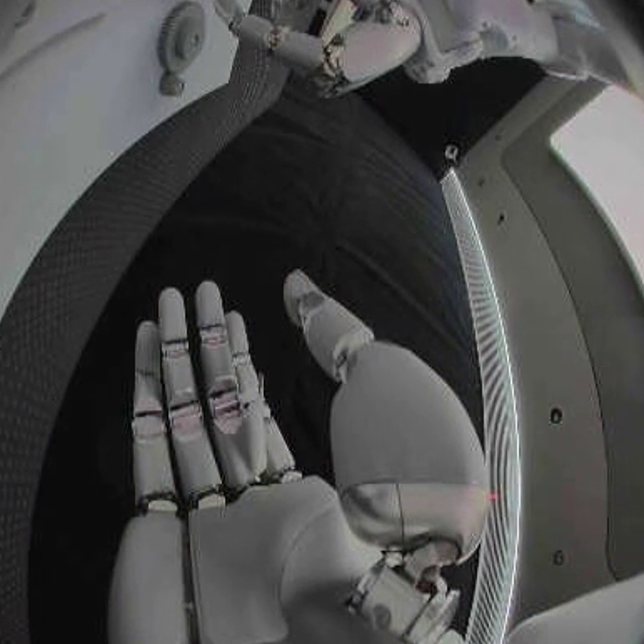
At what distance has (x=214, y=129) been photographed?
310 millimetres

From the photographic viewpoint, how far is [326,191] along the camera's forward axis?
44.99 inches

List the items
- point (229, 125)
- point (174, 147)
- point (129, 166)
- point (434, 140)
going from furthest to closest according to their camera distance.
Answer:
point (434, 140) → point (229, 125) → point (174, 147) → point (129, 166)

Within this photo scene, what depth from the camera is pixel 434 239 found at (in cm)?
169.7

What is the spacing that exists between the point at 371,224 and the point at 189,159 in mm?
1123

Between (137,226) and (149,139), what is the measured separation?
95 millimetres

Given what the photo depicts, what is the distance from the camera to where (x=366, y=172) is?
1.427 meters

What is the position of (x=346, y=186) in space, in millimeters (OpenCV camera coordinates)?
(148, -637, 1251)

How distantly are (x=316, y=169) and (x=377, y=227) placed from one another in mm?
441

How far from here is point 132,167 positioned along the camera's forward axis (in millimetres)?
168

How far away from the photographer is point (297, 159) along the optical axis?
1.103 meters

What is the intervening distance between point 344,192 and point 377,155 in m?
0.679

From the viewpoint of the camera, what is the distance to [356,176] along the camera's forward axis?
134.4cm

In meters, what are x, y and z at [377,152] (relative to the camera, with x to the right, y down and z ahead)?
(0.462, -1.093, 1.636)

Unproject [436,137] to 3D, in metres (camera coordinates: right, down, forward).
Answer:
(1.263, -1.625, 2.041)

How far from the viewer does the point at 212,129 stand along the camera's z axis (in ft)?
0.994

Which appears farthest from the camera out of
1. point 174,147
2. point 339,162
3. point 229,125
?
point 339,162

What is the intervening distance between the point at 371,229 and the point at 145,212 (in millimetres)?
1176

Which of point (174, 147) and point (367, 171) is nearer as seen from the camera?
point (174, 147)

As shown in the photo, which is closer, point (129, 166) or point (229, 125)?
point (129, 166)

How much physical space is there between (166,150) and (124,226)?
9.1cm

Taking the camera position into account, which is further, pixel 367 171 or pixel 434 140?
pixel 434 140

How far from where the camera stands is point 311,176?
1116mm
